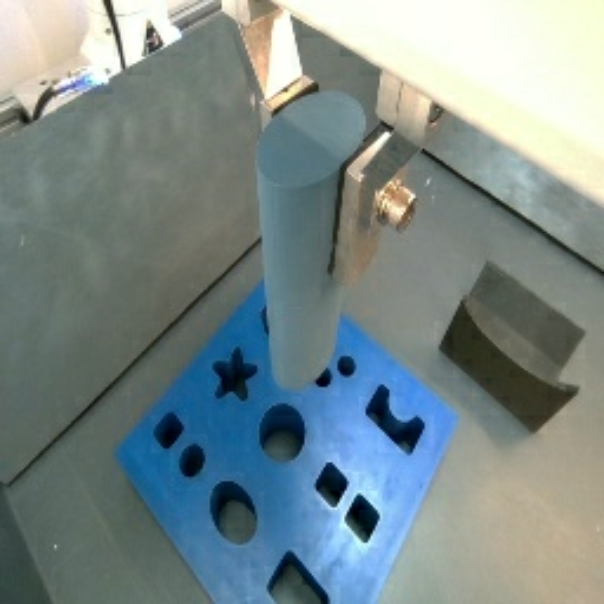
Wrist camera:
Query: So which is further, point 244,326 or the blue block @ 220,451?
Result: Point 244,326.
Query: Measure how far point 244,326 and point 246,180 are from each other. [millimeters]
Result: ~177 millimeters.
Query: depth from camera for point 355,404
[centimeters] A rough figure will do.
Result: ~36 centimeters.
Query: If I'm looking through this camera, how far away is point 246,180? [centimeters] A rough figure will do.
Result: ~50 centimeters.
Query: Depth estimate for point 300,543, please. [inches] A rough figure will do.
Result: ~12 inches.
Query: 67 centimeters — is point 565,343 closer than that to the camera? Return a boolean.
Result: True
